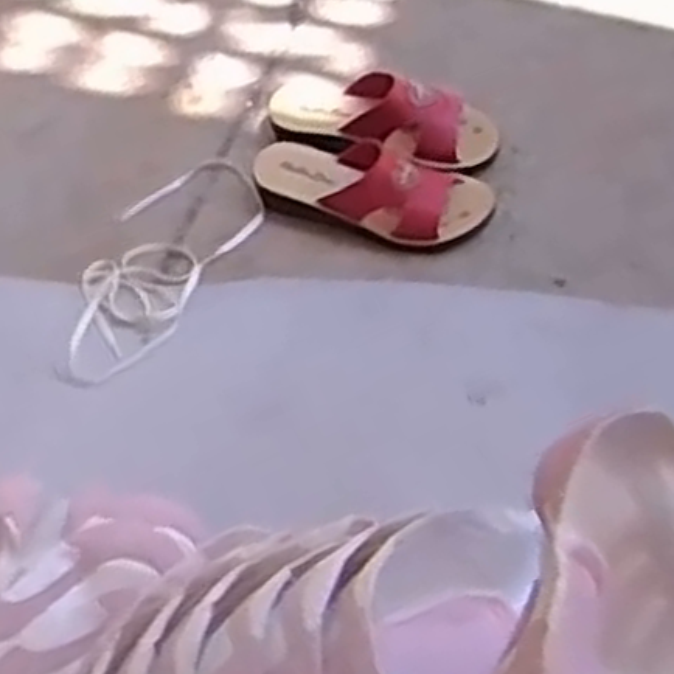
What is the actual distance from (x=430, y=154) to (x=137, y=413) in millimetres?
383

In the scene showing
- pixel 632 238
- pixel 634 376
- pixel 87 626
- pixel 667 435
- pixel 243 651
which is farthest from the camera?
pixel 632 238

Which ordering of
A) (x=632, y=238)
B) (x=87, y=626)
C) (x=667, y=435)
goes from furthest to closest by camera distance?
(x=632, y=238) → (x=87, y=626) → (x=667, y=435)

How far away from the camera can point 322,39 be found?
133.6 cm

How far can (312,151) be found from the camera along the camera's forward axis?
116.8 cm

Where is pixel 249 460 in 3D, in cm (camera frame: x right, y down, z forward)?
(-7.9, 11.0, 111.1)

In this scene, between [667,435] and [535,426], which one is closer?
[667,435]

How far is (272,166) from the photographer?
3.848 feet

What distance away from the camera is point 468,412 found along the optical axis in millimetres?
1078

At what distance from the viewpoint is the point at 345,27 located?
4.415ft

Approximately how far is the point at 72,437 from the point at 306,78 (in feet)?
1.502

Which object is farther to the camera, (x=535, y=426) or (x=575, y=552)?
(x=535, y=426)

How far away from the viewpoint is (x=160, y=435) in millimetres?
1108

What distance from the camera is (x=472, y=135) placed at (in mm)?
1184

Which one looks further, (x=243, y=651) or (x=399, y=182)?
(x=399, y=182)

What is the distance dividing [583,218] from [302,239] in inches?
11.66

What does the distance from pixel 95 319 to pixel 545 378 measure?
0.409 meters

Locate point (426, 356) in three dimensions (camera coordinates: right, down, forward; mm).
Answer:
(80, 16, 1084)

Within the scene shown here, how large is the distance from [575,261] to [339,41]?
0.363 metres

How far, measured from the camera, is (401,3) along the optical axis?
1324 millimetres

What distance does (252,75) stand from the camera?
1.305 meters

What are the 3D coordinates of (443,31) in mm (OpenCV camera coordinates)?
(116, -332, 1280)

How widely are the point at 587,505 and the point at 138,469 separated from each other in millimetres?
674
